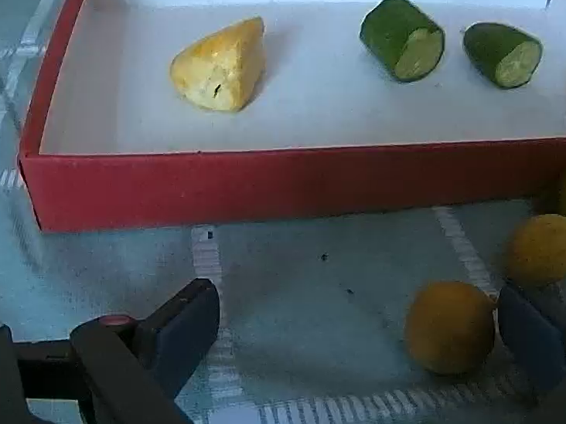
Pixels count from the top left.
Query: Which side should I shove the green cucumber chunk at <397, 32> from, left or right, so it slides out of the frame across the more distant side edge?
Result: Right.
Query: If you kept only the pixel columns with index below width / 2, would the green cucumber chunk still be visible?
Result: No.
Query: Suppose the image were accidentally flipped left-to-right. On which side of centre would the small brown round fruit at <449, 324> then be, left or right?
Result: Left.
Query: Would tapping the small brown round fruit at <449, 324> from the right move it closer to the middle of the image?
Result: Yes.
